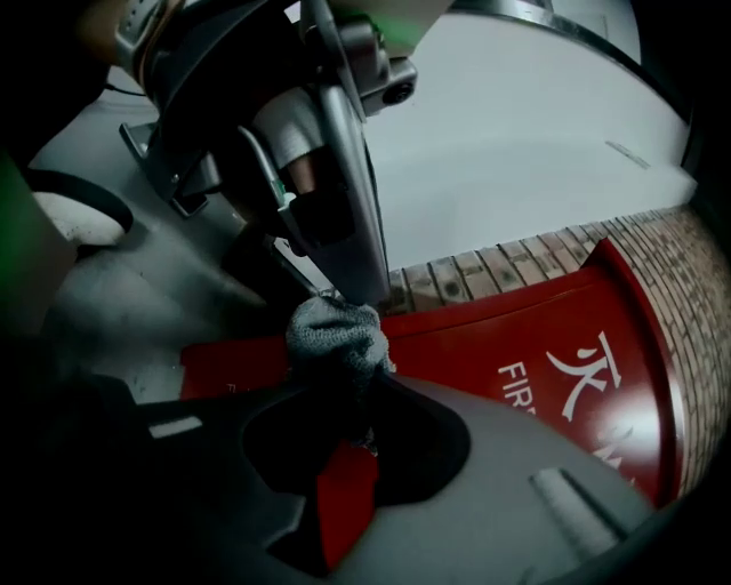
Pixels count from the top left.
The z-distance from the camera to the surface at (416, 191) is 280mm.
A string stretched from the surface at (439, 406) to the grey knit cloth at (335, 337) would measure 69mm.
The actual distance between the surface at (490, 384) and the surface at (399, 163) is close to 350mm.
The surface at (415, 224) sits 320mm from the camera.
Of the grey knit cloth at (335, 337) and the surface at (399, 163), the one nearer the lens is the grey knit cloth at (335, 337).
Between the surface at (487, 347) and the surface at (439, 406), the one that comes first in depth is the surface at (439, 406).
